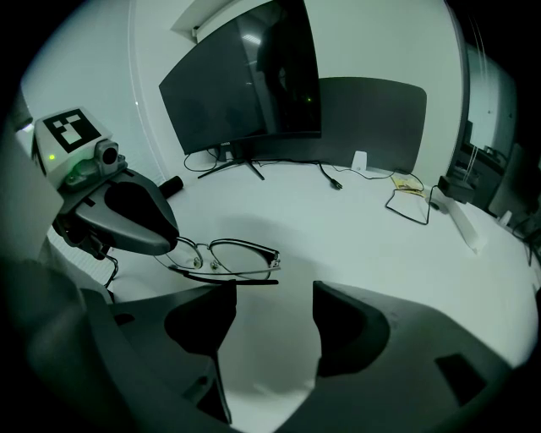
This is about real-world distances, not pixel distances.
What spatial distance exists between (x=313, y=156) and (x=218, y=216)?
348 mm

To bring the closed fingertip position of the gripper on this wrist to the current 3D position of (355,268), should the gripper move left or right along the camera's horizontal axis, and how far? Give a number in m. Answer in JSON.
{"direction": "right", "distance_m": 0.106}

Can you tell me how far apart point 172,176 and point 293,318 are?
963 millimetres

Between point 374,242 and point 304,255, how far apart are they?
105 mm

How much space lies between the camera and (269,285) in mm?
137

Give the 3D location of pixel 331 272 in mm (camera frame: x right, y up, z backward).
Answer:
(69, -63, -135)

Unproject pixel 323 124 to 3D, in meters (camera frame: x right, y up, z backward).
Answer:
(0.144, 0.267, -0.305)

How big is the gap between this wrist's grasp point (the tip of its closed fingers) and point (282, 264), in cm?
5.3

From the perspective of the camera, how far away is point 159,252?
97 mm

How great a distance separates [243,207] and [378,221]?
25.7 cm

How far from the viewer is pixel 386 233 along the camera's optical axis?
6.21 inches

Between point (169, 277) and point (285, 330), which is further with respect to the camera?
point (169, 277)

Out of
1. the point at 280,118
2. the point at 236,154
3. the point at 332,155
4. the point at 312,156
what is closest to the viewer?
the point at 280,118

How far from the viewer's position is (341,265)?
0.458 ft

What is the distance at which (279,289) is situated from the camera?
0.131 meters

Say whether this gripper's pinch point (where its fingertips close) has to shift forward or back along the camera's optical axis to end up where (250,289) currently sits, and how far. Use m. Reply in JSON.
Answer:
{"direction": "forward", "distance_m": 0.029}

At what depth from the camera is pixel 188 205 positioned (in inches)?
12.87

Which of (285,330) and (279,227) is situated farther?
(279,227)

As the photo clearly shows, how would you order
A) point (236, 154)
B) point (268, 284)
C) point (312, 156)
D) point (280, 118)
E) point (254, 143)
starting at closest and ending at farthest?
1. point (268, 284)
2. point (280, 118)
3. point (312, 156)
4. point (254, 143)
5. point (236, 154)

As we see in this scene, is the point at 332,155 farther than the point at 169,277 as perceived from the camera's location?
Yes

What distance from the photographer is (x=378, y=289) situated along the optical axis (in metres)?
0.106

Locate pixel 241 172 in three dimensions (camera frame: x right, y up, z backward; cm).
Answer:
(-11.5, 17.0, -45.0)

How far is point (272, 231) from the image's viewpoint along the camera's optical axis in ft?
0.662

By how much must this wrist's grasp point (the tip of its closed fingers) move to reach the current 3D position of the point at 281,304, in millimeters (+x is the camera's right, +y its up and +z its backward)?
(16, -37, -11)

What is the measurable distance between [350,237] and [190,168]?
35.06 inches

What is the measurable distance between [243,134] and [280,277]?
39.9cm

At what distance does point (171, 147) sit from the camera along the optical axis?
2.034 feet
